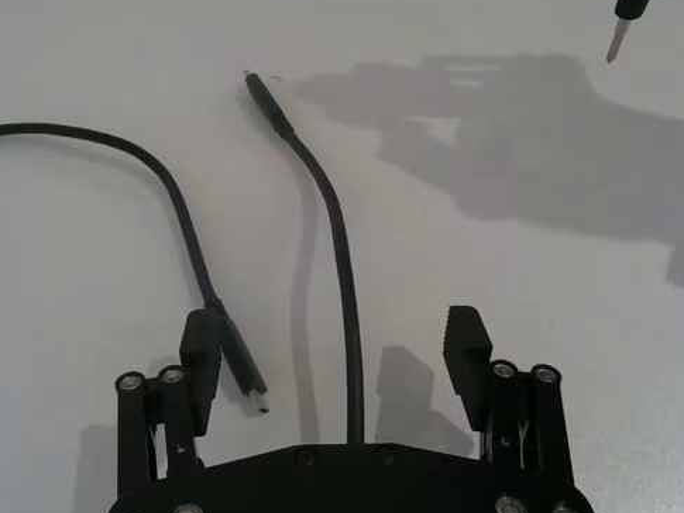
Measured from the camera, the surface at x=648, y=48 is 30.2cm away.
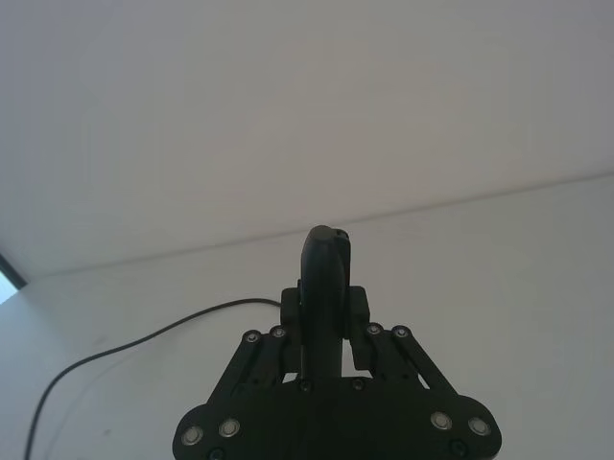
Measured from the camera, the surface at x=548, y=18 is 40.4cm away.
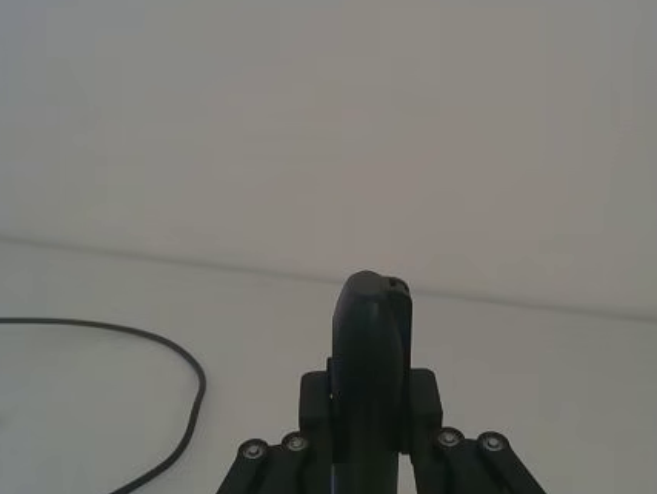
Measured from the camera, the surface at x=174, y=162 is 57.0cm away.
